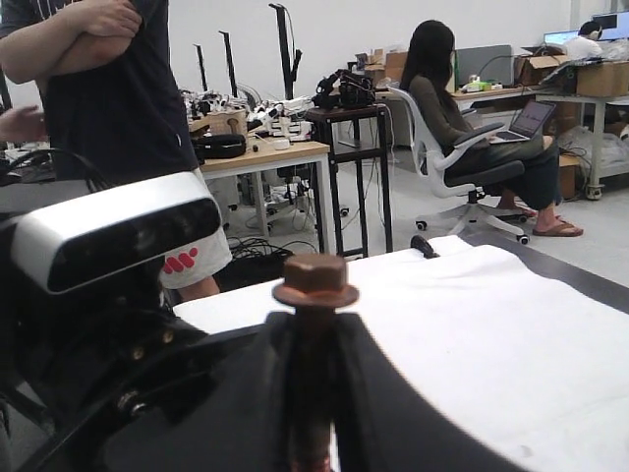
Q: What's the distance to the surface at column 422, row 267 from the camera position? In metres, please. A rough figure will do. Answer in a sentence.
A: That's 0.7 m.
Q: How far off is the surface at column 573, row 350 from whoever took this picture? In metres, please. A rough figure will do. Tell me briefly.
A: Depth: 0.5 m.
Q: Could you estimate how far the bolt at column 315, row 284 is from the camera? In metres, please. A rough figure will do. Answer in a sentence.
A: I'd say 0.1 m.
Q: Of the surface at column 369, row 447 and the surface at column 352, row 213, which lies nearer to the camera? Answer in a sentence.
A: The surface at column 369, row 447 is closer to the camera.
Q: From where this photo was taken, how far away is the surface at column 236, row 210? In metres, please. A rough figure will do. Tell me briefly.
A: About 3.5 m from the camera.
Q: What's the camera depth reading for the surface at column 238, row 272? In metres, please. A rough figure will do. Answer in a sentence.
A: I'd estimate 2.2 m.
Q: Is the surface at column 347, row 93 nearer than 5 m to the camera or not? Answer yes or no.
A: yes
